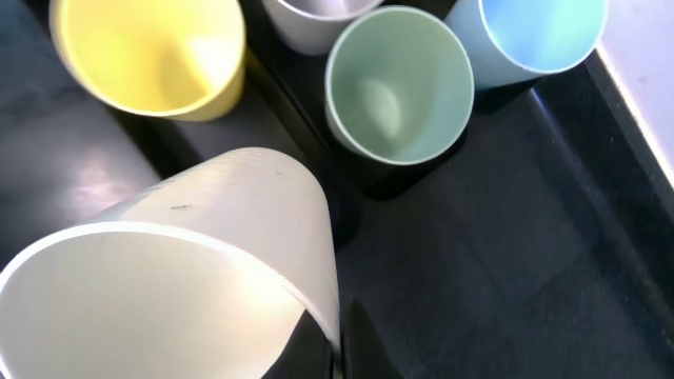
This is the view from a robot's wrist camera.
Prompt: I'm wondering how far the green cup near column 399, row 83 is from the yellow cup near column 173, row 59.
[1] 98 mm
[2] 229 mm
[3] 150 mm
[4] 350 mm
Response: [3]

